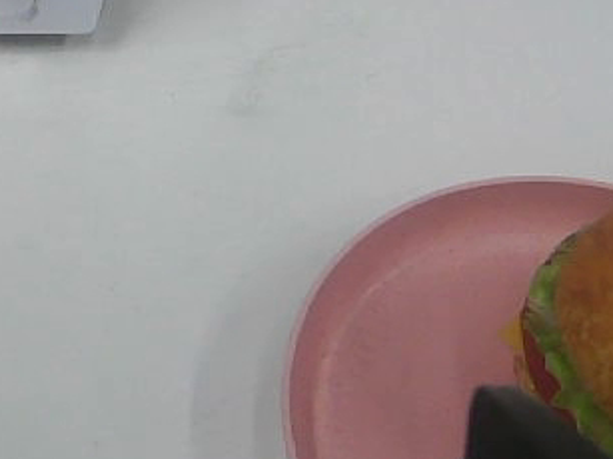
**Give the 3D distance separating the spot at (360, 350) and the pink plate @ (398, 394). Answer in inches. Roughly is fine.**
Just about 1 inch.

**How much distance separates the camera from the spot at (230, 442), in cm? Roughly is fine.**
Approximately 38 centimetres.

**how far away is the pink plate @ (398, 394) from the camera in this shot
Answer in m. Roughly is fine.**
It's about 0.39 metres away.

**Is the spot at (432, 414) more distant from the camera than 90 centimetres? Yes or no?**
no

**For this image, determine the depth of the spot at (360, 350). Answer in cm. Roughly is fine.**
I'd estimate 40 centimetres.

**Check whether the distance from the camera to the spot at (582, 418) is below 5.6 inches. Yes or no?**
no

